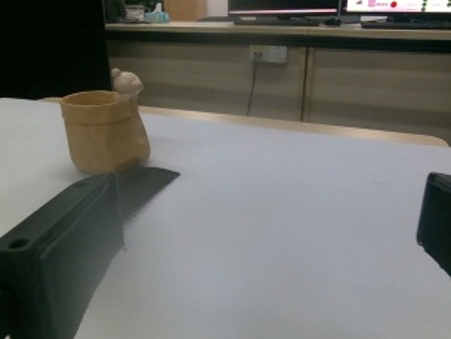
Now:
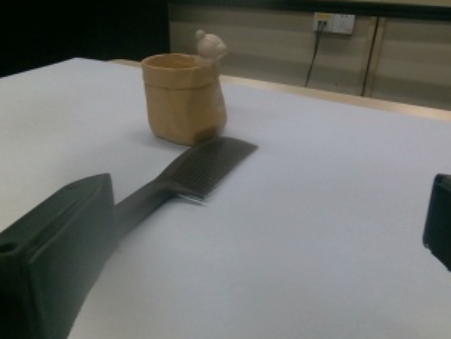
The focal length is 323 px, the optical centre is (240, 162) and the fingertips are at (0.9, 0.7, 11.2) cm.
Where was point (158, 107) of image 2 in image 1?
[78, 142]
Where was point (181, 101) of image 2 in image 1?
[100, 135]
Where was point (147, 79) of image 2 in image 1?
[65, 116]
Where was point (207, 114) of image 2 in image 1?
[128, 147]
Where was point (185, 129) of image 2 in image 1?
[107, 162]
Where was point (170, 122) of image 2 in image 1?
[91, 156]
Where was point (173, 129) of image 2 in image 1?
[95, 163]
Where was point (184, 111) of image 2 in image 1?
[103, 145]
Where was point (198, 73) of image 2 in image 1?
[115, 108]
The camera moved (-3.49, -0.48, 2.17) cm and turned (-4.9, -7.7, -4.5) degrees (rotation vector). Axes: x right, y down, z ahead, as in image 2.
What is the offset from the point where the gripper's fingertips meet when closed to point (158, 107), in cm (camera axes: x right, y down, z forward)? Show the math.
Match in image 1: (78, 142)
Lens distortion: small, but there's too little parallax to triangulate reliably
Depth by eye ≈ 31.9 cm
Right of the camera = (x − centre x) × depth / focal length = (158 − 240) × 31.9 / 323 = -8.1 cm
Down from the camera = (y − centre y) × depth / focal length = (107 − 162) × 31.9 / 323 = -5.4 cm
Offset = (right, down, depth) − fingertips = (-8.1, -5.4, 31.9) − (0.9, 0.7, 11.2) = (-9.0, -6.1, 20.7) cm
Between the fingers? no
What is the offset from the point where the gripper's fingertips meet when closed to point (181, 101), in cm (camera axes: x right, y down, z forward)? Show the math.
Match in image 1: (100, 135)
Lens distortion: small
Corrected for the turn = (100, 135) rotated by (4.9, 7.7, 4.5) degrees = (151, 100)
Shift in x = 151 − 181 = -30 px
Pixels from centre = 151 − 240 = -89 px
Depth = (focal length × move right − pixels from centre × move ahead) / shift = (323 × (-3.49) − (-89) × 2.17) / (-30) = (-1127.27 − (-193.13)) / (-30) = -934.14 / (-30) = 31.1 cm
Right of the camera = (x − centre x) × depth / focal length = (181 − 240) × 31.1 / 323 = -5.7 cm
Down from the camera = (y − centre y) × depth / focal length = (101 − 162) × 31.1 / 323 = -5.9 cm
Offset = (right, down, depth) − fingertips = (-5.7, -5.9, 31.1) − (0.9, 0.7, 11.2) = (-6.6, -6.6, 19.9) cm
Between the fingers? no
